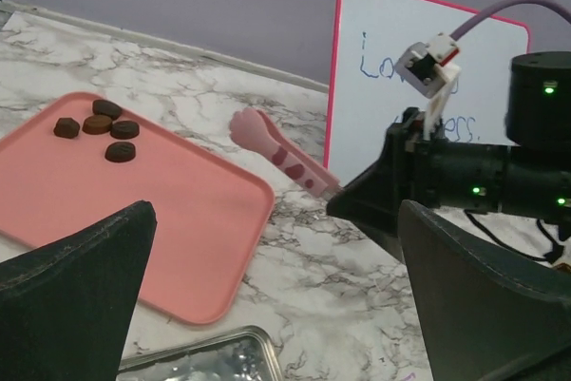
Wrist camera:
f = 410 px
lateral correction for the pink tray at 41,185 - left 27 centimeters
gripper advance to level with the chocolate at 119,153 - 25 centimeters
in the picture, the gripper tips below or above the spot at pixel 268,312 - above
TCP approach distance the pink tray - 18 centimeters
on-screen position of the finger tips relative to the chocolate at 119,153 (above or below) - below
